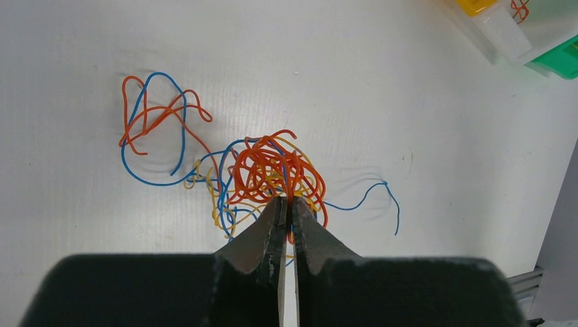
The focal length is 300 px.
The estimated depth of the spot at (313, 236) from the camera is 9.3 centimetres.
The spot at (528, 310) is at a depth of 69.9 centimetres.
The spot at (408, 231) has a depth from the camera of 42.0 centimetres.
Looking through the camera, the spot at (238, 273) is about 4.3 centimetres away.
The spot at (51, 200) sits 21.8 centimetres from the camera.
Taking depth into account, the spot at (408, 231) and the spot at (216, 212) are 27.7 centimetres apart.
